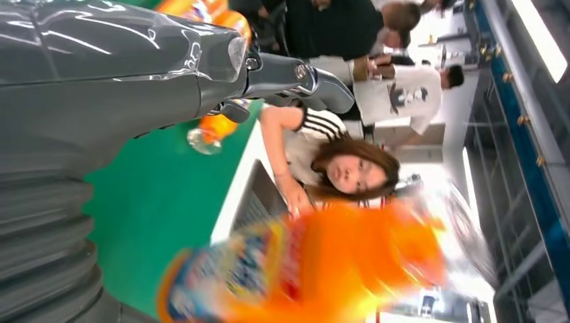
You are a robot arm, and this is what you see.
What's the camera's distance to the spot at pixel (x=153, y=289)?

19.3 in

